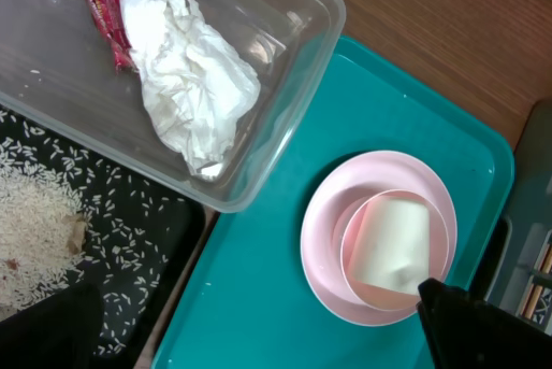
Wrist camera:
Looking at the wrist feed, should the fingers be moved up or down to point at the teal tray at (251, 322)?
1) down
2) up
1
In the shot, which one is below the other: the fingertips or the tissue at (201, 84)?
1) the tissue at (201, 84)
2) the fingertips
2
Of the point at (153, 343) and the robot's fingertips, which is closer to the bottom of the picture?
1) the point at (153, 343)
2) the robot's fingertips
1
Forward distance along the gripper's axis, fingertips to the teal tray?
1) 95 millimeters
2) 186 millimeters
2
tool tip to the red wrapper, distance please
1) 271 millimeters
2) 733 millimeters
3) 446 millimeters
1
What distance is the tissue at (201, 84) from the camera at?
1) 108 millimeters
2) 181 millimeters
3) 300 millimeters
3
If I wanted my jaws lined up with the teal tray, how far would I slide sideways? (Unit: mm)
20 millimeters left
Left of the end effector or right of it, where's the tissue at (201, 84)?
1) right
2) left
2
